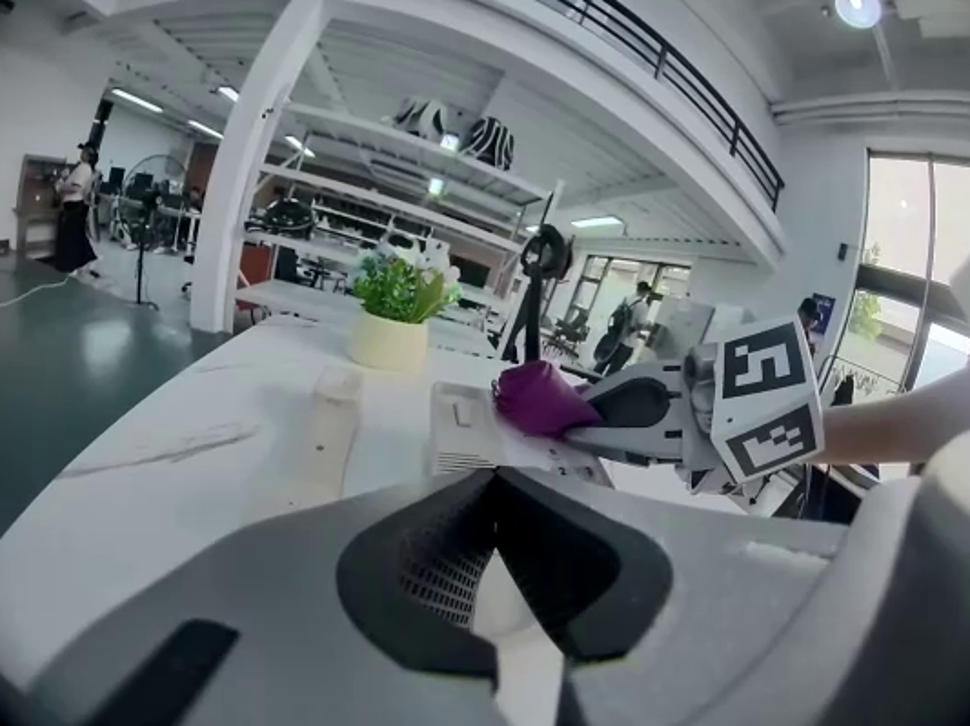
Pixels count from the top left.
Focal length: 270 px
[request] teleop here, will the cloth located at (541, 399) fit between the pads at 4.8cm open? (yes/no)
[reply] no
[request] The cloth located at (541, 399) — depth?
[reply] 22.9cm
